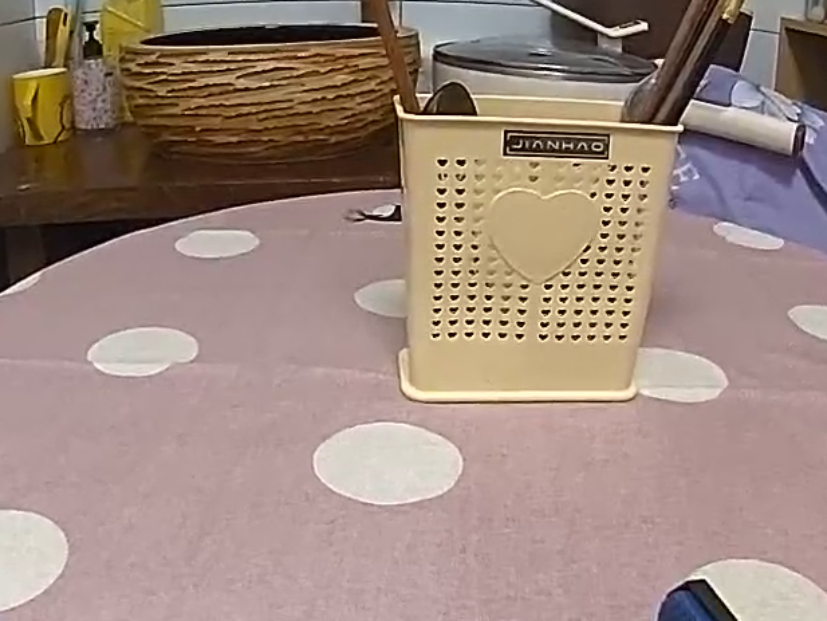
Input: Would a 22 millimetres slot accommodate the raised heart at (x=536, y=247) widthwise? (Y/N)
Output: N
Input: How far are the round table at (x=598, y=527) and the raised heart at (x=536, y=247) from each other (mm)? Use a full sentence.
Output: distance from the round table at (x=598, y=527) to the raised heart at (x=536, y=247) is roughly 143 millimetres
